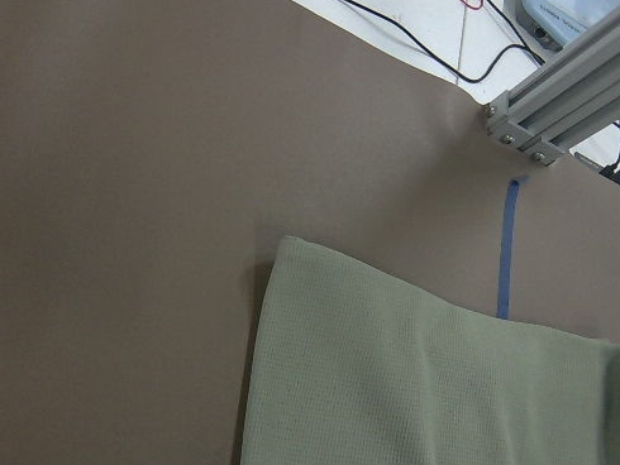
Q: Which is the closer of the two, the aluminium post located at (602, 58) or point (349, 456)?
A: Point (349, 456).
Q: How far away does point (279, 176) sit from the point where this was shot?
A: 37.1 cm.
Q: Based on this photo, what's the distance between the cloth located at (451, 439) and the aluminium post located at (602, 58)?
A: 26.4 cm.
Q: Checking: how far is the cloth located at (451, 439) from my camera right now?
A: 35.3 cm.
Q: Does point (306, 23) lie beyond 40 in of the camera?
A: No.
